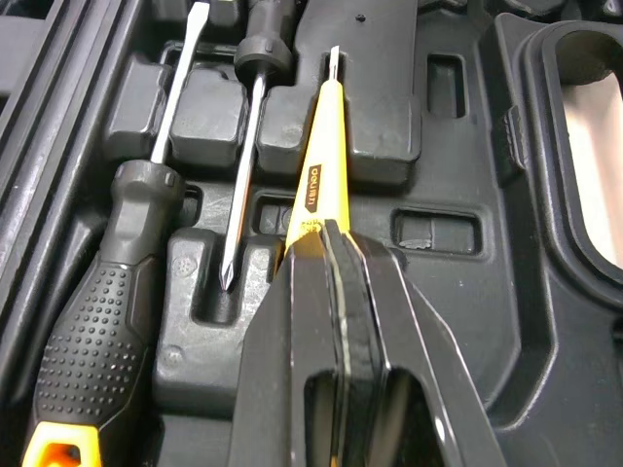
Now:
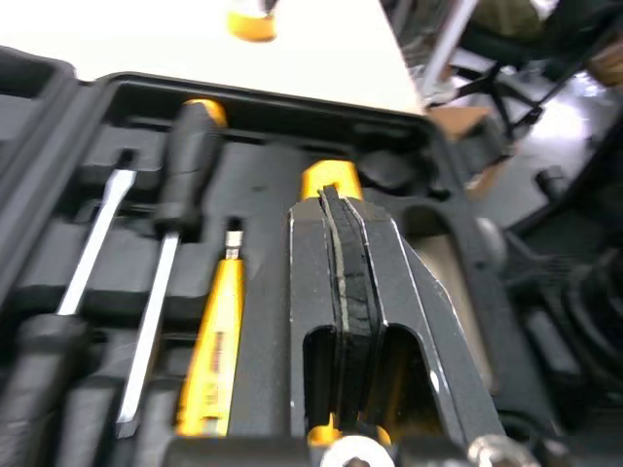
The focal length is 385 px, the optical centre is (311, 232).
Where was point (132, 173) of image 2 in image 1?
[209, 6]
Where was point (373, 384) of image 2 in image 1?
on the gripper
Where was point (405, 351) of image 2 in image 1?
on the gripper
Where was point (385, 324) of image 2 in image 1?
on the gripper
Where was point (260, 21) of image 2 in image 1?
out of view
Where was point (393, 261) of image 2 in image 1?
on the gripper
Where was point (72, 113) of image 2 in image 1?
out of view
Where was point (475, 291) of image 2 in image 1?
out of view
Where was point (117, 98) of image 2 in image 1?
out of view
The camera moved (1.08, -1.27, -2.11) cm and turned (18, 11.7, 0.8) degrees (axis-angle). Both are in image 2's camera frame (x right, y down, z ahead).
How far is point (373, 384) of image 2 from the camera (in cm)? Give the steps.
Same point in image 1: it moves with the camera, so can't triangulate
Depth by eye ≈ 6.2 cm
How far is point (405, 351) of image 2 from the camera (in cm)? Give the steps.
Same point in image 1: it moves with the camera, so can't triangulate
Depth by eye ≈ 5.8 cm
